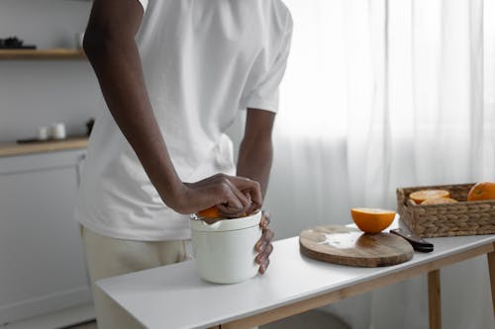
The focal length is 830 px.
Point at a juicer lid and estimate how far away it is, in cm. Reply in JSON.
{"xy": [227, 223], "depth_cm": 128.9}
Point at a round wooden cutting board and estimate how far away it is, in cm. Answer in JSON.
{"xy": [353, 246], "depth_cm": 144.7}
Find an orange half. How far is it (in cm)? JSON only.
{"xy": [372, 218], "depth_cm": 150.8}
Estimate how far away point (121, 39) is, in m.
1.273
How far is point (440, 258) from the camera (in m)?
1.443
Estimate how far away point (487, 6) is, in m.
1.926
